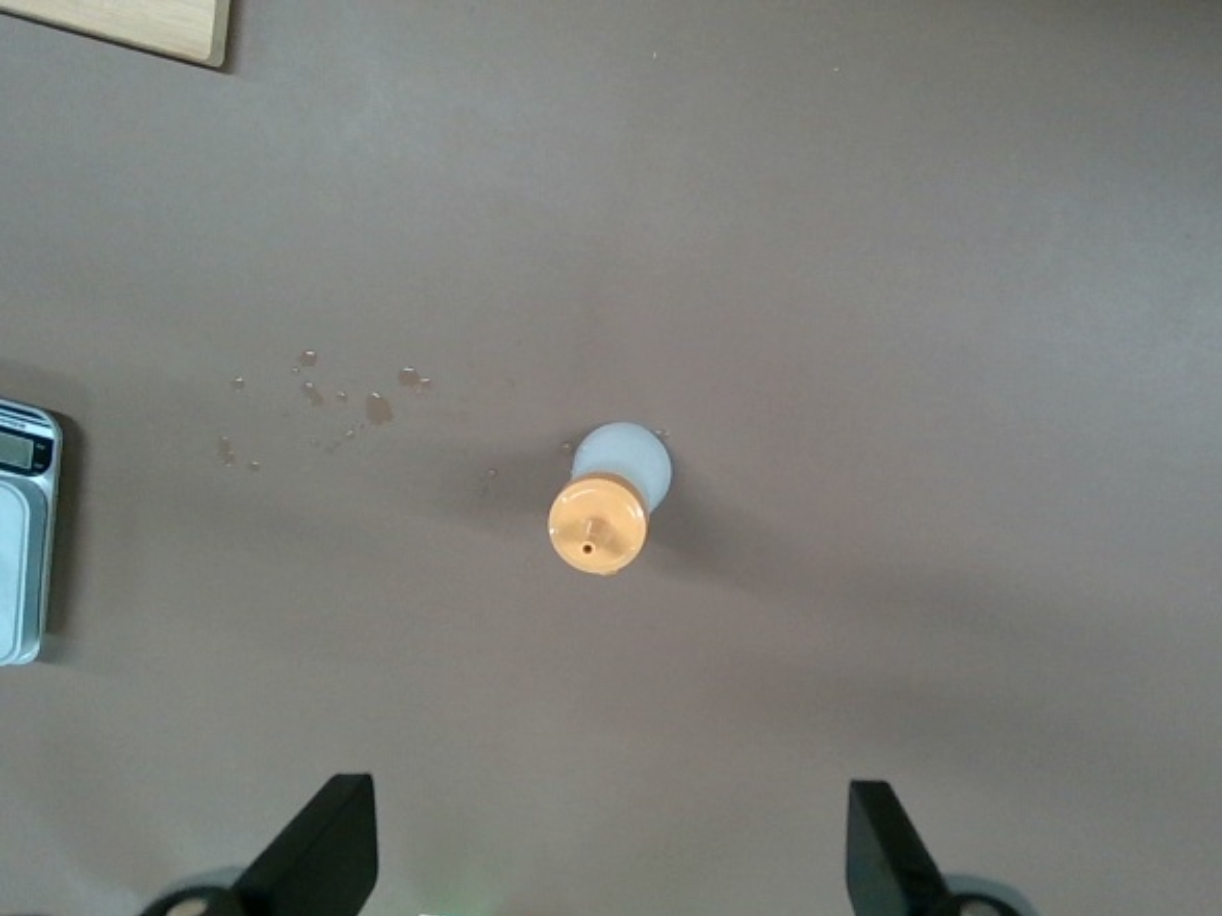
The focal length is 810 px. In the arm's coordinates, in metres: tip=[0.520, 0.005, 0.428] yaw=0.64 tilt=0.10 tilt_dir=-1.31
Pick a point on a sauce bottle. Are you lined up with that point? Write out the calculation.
Sauce bottle: pixel (598, 513)
Going straight down, the gripper lands at: (671, 465)
Error right in the picture ≈ -0.036 m
Error up in the picture ≈ -0.001 m
Picture right, in the arm's axes = (cos(yaw), sin(yaw)) = (cos(0.64), sin(0.64)) = (0.802, 0.597)
Picture up, in the arm's axes = (-sin(yaw), cos(yaw)) = (-0.597, 0.802)
Move = error right * picture right + error up * picture up = -0.036 * (0.802, 0.597) + (-0.001) * (-0.597, 0.802) = (-0.028, -0.022) m
Target = tip + move = (0.520, 0.005) + (-0.028, -0.022) = (0.492, -0.017) m
Length of the move = sqrt((-0.028)^2 + (-0.022)^2) = 0.036 m
Lined up (within 0.02 m)? 0.036 >= 0.02, so no
